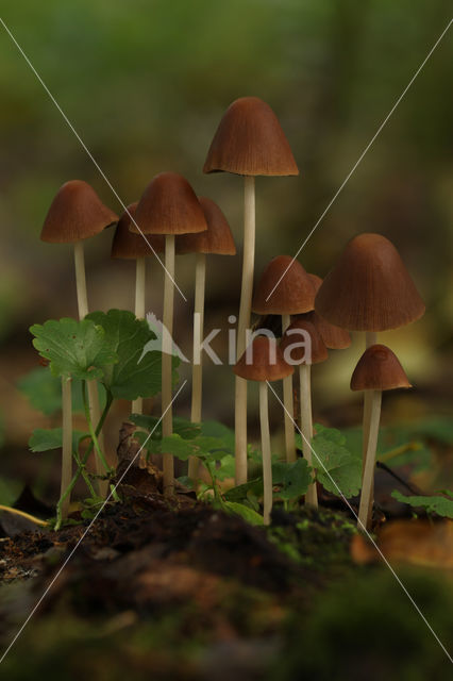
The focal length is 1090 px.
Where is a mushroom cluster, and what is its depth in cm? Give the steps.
Position in the image: (274, 295)
Opposite edges: (83, 183), (376, 442)
Size in the image = √((376 - 83)² + (442 - 183)²) = 391 px
True size ≈ 10.3 cm
Depth = focal length · true size / size in the image = 1090 · 10.3 / 391 = 28.7 cm
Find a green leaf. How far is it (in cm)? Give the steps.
Position in the image: (130, 355)
Opposite edges: (114, 310), (144, 396)
Size in the image = √((144 - 114)² + (396 - 310)²) = 91 px
True size ≈ 2.5 cm
Depth = focal length · true size / size in the image = 1090 · 2.5 / 91 = 29.9 cm
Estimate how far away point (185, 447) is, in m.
0.28
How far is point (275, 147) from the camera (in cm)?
28.4
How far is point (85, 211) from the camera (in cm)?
30.1
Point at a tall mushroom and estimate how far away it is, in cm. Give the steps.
Position in the image: (248, 158)
Opposite edges: (238, 483), (251, 97)
Size in the image = √((251 - 238)² + (483 - 97)²) = 386 px
True size ≈ 10.1 cm
Depth = focal length · true size / size in the image = 1090 · 10.1 / 386 = 28.5 cm
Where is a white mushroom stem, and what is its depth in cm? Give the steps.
Position in the image: (244, 325)
Opposite edges: (239, 484), (250, 178)
Size in the image = √((250 - 239)² + (484 - 178)²) = 306 px
True size ≈ 8.5 cm
Depth = focal length · true size / size in the image = 1090 · 8.5 / 306 = 30.3 cm
